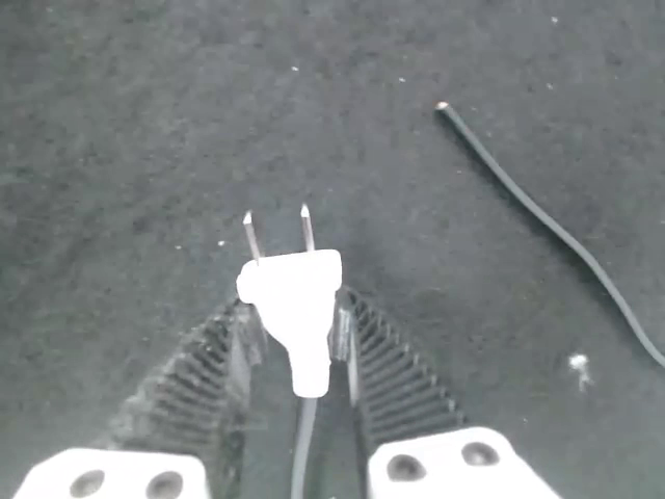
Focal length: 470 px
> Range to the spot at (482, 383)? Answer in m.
0.155
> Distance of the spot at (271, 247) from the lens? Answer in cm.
13.8
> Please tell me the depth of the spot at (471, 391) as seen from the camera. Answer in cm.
15.5
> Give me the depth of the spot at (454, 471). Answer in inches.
2.9
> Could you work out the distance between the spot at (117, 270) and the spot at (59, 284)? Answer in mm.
16
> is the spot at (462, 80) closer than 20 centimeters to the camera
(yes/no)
Yes
